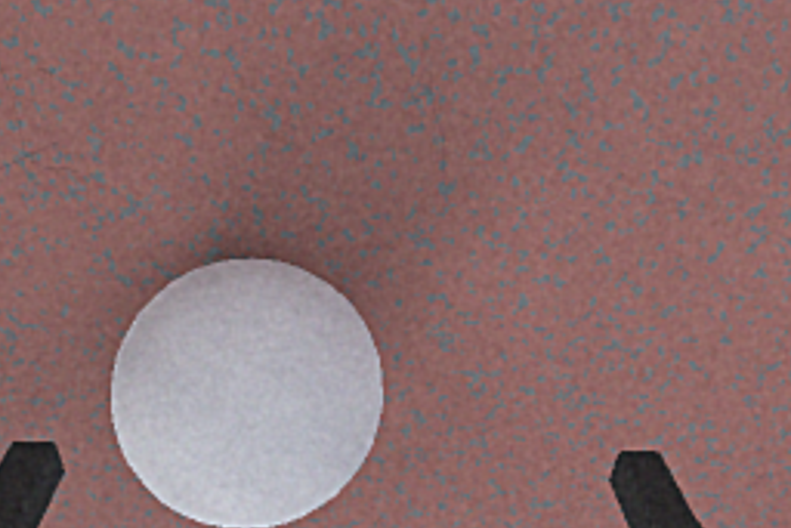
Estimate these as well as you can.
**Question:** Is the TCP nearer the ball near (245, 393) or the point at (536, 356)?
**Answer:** The ball near (245, 393)

